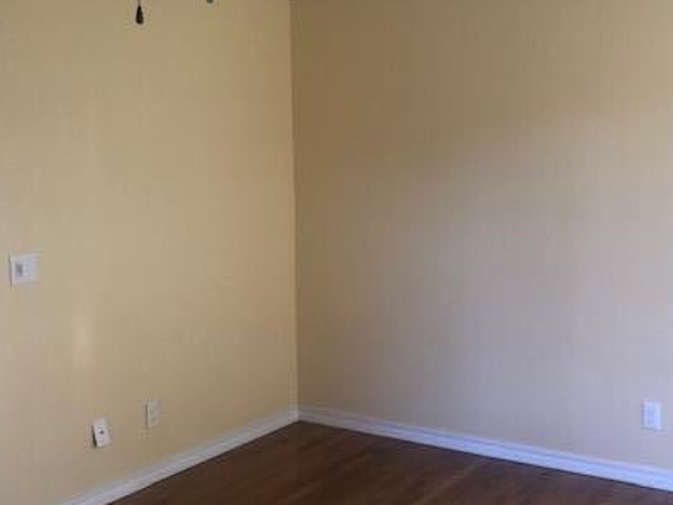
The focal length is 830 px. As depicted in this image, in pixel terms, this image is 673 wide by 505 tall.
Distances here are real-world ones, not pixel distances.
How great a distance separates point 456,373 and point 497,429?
33cm

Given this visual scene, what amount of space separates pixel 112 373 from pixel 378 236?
1537mm

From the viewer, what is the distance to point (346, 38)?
4.40 m

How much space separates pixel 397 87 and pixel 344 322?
1314 mm

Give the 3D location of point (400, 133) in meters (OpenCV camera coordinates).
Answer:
(0.33, -0.62, 4.29)

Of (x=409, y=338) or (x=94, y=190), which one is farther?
(x=409, y=338)

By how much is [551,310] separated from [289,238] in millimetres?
1552

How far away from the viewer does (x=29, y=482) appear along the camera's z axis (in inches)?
135

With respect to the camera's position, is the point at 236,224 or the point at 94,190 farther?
the point at 236,224

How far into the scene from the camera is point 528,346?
402 cm

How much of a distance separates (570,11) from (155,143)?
6.53ft

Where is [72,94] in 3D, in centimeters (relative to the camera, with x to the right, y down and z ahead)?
(-110, -66, 345)

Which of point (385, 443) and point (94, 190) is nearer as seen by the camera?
point (94, 190)

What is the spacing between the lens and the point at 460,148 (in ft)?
13.5

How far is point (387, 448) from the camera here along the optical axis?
14.3ft

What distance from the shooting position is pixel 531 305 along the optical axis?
157 inches

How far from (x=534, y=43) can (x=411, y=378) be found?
1811 millimetres

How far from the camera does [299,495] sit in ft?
12.4

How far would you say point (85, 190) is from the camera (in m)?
3.55

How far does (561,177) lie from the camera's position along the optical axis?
3825 millimetres

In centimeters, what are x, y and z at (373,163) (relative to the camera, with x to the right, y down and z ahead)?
(20, -47, 441)
